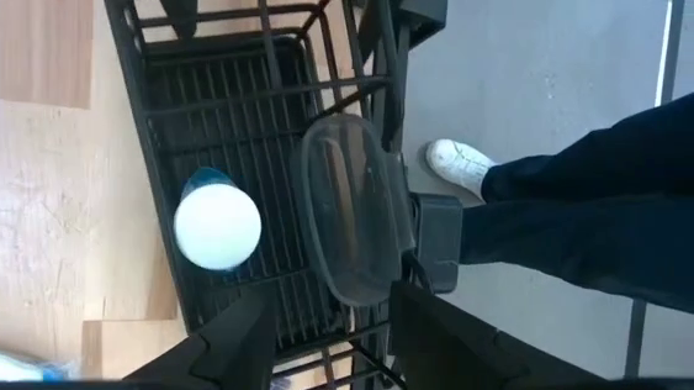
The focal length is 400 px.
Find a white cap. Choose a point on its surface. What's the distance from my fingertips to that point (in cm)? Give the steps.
Where the fingertips would meet: at (339, 296), depth: about 11.0 cm
White cap: at (216, 217), depth: about 10.1 cm
Forward = object depth - fingertip depth = 10.1 - 11.0 = -0.9 cm
Right of the fingertips: about -3.2 cm
Down from the fingertips: about -2.1 cm
Straight-line distance = sqrt(forward^2 + right^2 + down^2) = sqrt((-0.9)^2 + (-3.2)^2 + (-2.1)^2) = 3.9 cm
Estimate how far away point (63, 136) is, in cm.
18.1
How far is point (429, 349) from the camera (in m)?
0.08
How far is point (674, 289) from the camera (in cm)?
61.0
